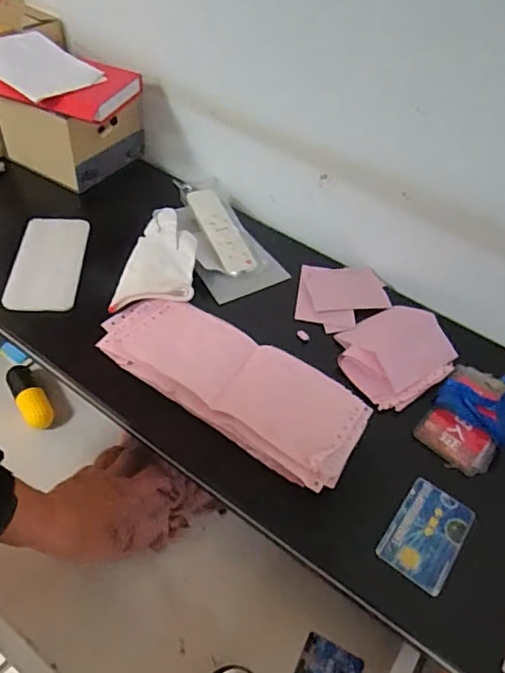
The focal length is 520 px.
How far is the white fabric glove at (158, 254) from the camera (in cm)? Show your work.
Endpoints: (157, 210), (116, 312)
Real size ≈ 12.6 cm
Size in pixels = sqrt((157 - 116)^2 + (312 - 210)^2) = 110 px
Distance = focal length * real size / size in pixels = 520 * 12.6 / 110 = 59.6 cm
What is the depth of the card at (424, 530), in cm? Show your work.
Endpoints: (451, 495), (403, 576)
Real size ≈ 7.9 cm
Size in pixels = sqrt((451 - 403)^2 + (576 - 495)^2) = 94 px
Distance = focal length * real size / size in pixels = 520 * 7.9 / 94 = 43.7 cm
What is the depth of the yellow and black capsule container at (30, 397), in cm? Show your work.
Endpoints: (13, 366), (47, 429)
Real size ≈ 8.4 cm
Size in pixels = sqrt((47 - 13)^2 + (429 - 366)^2) = 72 px
Distance = focal length * real size / size in pixels = 520 * 8.4 / 72 = 60.7 cm
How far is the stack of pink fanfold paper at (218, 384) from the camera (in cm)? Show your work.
Endpoints: (113, 314), (344, 468)
Real size ≈ 26.9 cm
Size in pixels = sqrt((344 - 113)^2 + (468 - 314)^2) = 278 px
Distance = focal length * real size / size in pixels = 520 * 26.9 / 278 = 50.3 cm
